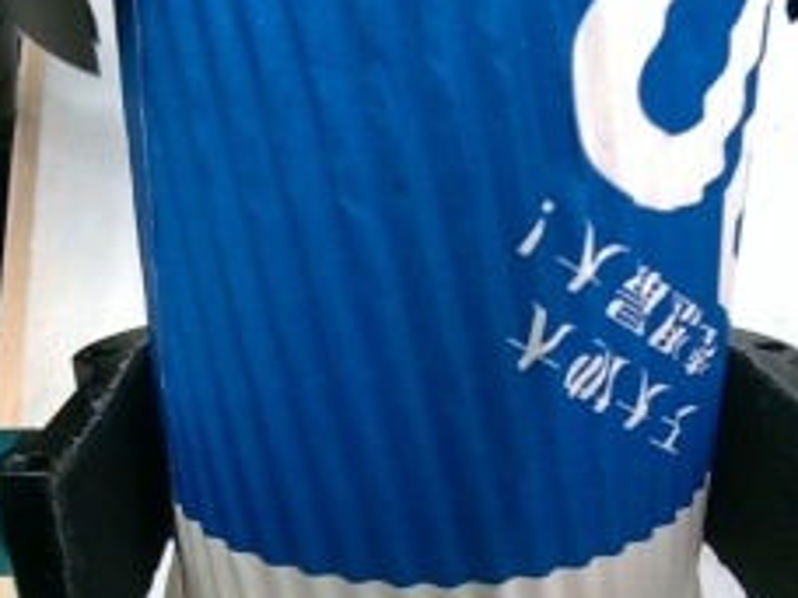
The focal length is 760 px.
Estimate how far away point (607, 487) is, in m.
0.078
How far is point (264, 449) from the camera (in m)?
0.076
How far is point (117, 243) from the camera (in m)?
0.288
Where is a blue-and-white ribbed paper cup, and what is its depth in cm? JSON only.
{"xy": [442, 169], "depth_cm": 6.2}
